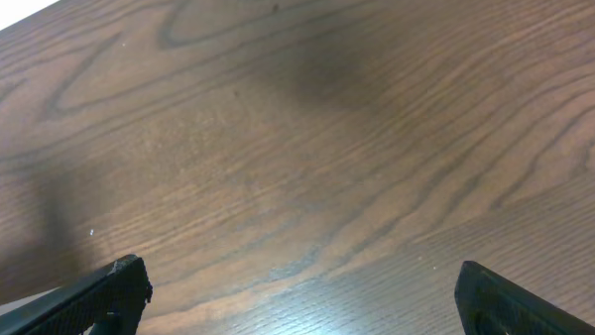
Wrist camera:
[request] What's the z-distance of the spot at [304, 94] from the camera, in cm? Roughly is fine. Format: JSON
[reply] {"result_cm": 28}
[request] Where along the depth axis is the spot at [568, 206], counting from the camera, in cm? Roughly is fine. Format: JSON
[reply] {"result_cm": 25}
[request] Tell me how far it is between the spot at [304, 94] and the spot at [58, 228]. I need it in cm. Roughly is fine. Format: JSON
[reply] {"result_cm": 26}
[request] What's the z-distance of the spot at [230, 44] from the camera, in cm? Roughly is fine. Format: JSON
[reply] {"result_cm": 30}
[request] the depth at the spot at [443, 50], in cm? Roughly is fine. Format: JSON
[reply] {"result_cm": 27}
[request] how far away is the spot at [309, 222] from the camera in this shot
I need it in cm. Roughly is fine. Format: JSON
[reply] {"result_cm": 27}
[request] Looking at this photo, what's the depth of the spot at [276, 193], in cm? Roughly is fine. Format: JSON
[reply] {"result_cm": 28}
